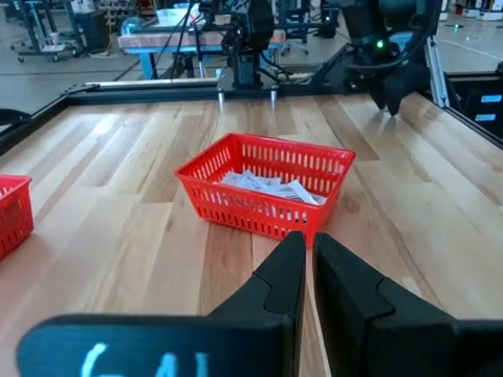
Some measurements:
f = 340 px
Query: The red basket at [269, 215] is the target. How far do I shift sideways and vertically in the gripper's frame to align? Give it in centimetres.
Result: left 2.2 centimetres and down 6.7 centimetres
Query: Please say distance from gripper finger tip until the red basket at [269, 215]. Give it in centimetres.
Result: about 19.3 centimetres
